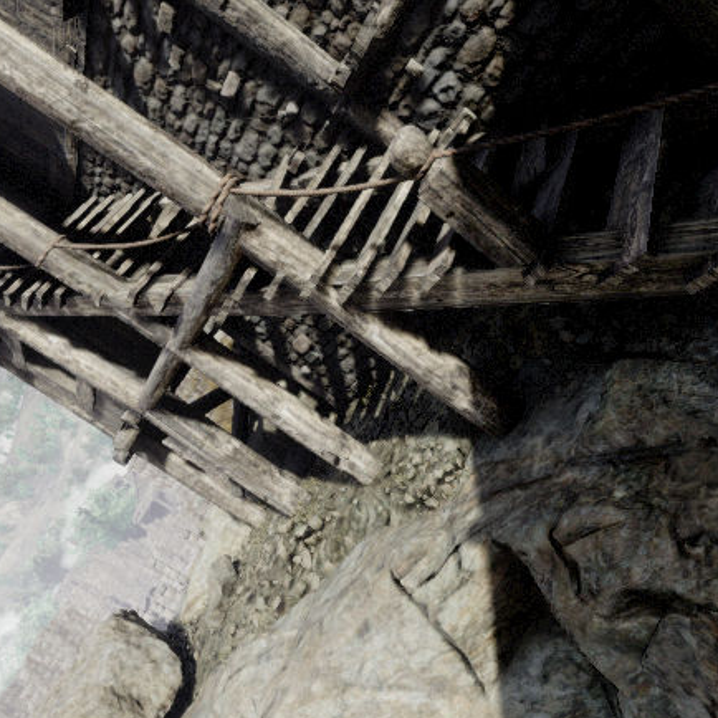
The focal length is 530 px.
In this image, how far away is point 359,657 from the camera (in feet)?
17.1

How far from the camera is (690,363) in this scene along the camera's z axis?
356 cm

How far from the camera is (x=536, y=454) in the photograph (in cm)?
449

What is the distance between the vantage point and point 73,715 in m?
7.90

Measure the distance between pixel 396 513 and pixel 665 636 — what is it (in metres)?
3.47

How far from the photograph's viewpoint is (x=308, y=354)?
29.8ft

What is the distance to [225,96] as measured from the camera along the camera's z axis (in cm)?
603

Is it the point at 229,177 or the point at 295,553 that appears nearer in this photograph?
the point at 229,177

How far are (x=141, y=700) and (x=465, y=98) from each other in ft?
31.4

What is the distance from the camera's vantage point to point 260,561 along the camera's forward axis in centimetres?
898

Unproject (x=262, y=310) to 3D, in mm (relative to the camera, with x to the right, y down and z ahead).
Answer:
(-951, -468, 5111)

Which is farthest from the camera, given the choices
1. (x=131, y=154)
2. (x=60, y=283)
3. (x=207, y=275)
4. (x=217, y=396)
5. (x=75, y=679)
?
(x=217, y=396)

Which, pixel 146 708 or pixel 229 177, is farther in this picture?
pixel 146 708

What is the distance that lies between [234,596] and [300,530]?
288 cm

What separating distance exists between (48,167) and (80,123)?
16.3 feet

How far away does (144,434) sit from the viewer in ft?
32.4

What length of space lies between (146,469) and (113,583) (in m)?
31.8

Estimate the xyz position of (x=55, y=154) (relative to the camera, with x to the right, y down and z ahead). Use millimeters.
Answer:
(-4531, -3030, 7745)

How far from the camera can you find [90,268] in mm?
5910

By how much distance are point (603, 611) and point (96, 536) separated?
73.2 metres

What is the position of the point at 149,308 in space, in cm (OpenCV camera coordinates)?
(-235, -56, 584)

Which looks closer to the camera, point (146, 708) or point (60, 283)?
point (60, 283)

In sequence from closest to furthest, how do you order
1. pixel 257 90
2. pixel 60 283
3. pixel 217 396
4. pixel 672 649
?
pixel 672 649 → pixel 257 90 → pixel 60 283 → pixel 217 396
